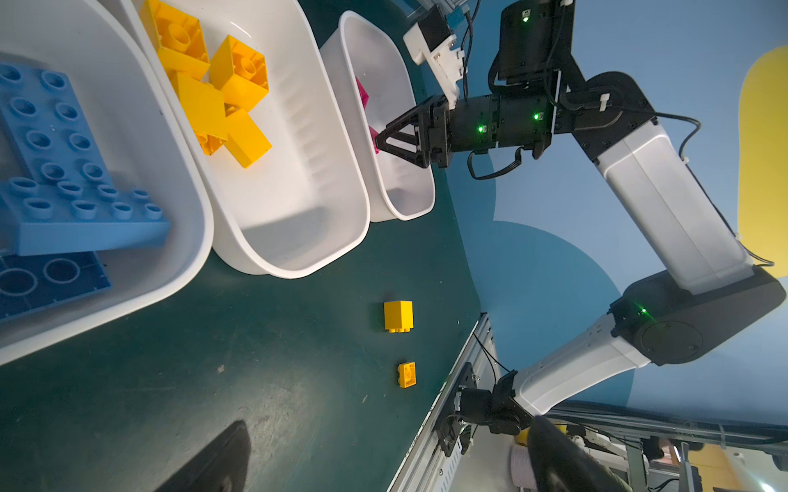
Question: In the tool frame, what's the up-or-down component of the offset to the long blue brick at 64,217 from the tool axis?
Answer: In the end effector frame, the vertical misalignment between the approach axis and the long blue brick at 64,217 is 0.045 meters up.

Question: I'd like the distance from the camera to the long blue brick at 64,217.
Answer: The long blue brick at 64,217 has a depth from the camera of 0.141 meters.

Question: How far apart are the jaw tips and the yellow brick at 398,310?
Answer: The distance from the fingertips to the yellow brick at 398,310 is 0.310 meters.

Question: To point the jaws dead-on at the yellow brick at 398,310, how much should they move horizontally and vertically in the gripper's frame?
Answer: In the gripper's own frame, pointing the fingers straight at the yellow brick at 398,310 calls for a shift of 0.018 meters right and 0.148 meters down.

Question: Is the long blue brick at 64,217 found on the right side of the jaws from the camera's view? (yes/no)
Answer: no

